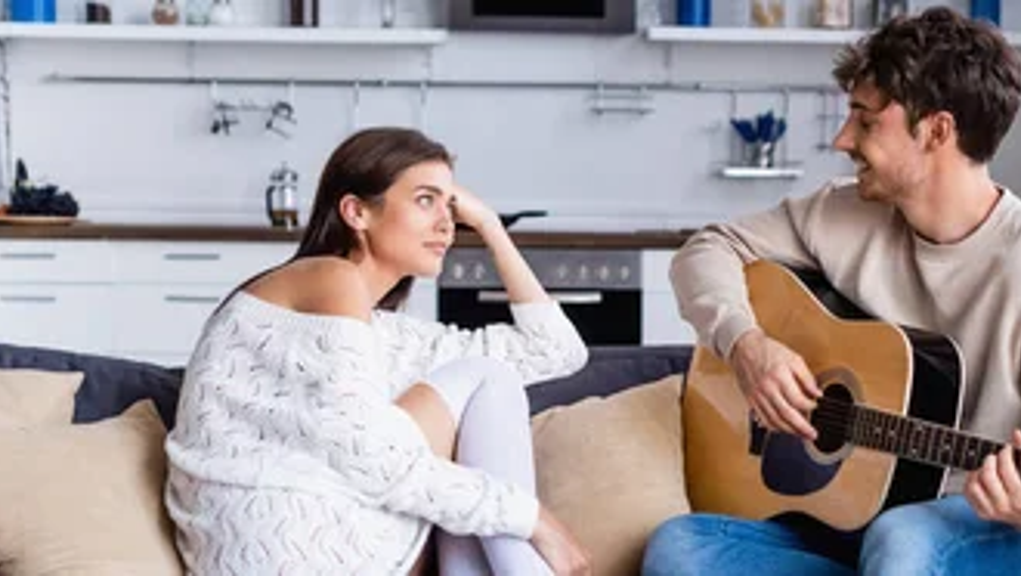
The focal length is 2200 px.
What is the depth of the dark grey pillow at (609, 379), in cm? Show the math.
Endpoints: (526, 390), (692, 348)
True size ≈ 26.6 cm
Size in pixels = √((692 - 526)² + (390 - 348)²) = 171 px
Distance from the camera = focal length × true size / size in pixels = 2200 × 26.6 / 171 = 342.2 cm
